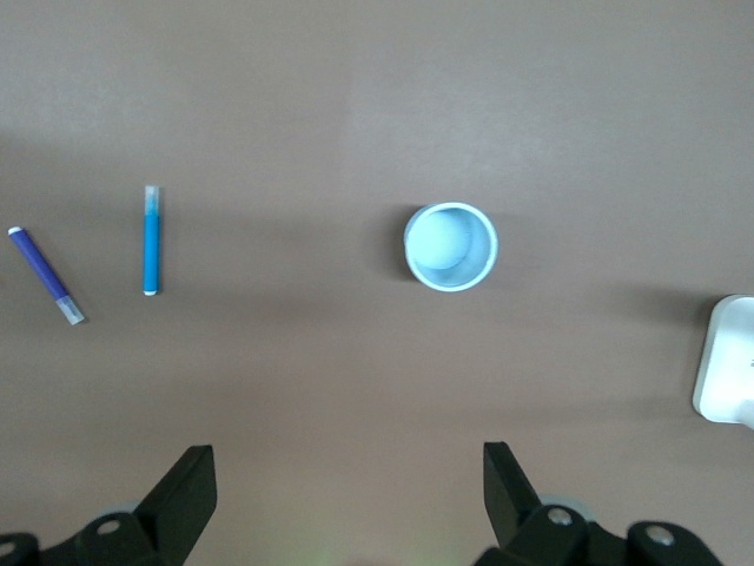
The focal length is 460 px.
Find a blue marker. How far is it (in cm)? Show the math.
Position in the image: (150, 285)
Edge pixels: (150, 295), (152, 185)
Size in the image = √((152 − 150)² + (295 − 185)²) = 110 px
Physical size ≈ 13.1 cm
Depth = focal length × physical size ÷ size in the image = 460 × 13.1 ÷ 110 = 54.8 cm
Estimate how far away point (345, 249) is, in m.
0.551
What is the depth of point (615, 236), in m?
0.547
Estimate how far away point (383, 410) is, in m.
0.601
